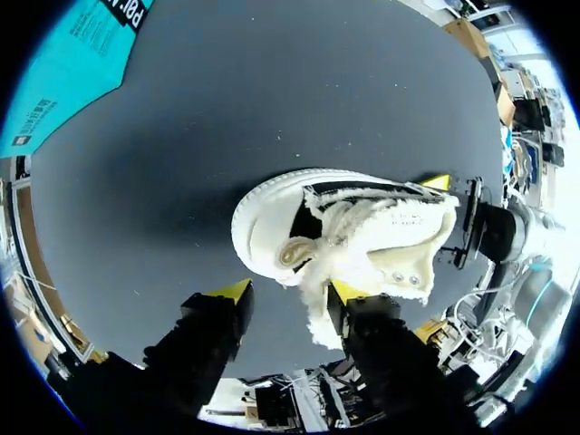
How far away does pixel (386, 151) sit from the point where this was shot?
About 194mm.

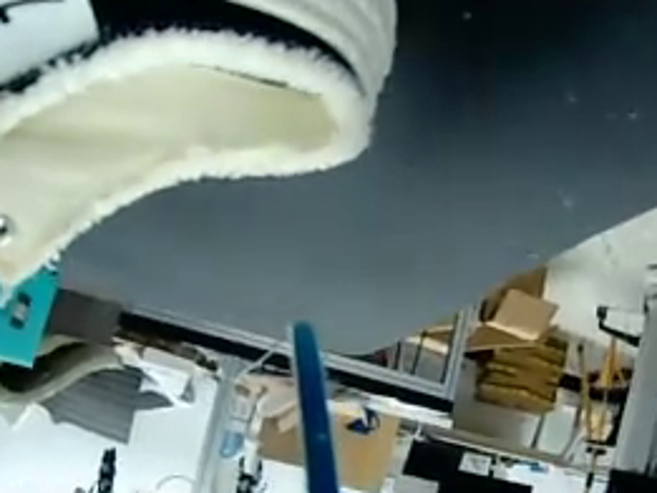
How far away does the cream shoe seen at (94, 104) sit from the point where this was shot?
About 170mm.

